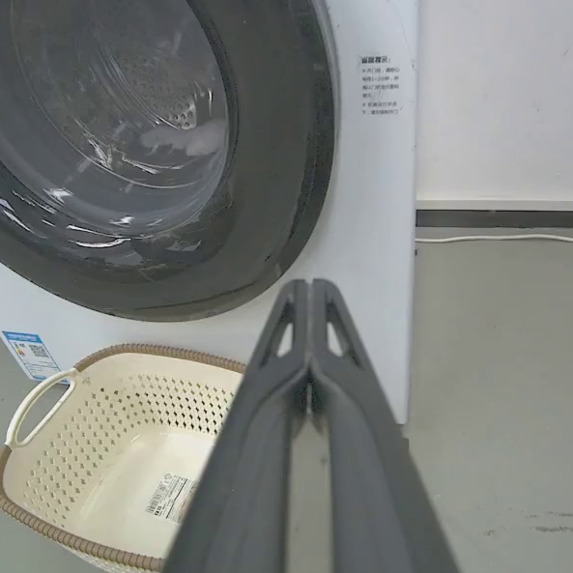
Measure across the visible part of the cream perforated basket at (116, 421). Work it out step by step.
Actual size ≈ 25.1 cm
Endpoints: (64, 545), (149, 345)
Size in the image = √((149 − 64)² + (545 − 345)²) = 217 px
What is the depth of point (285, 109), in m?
0.362
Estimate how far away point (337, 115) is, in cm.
37.0
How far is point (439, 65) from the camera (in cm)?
86.0
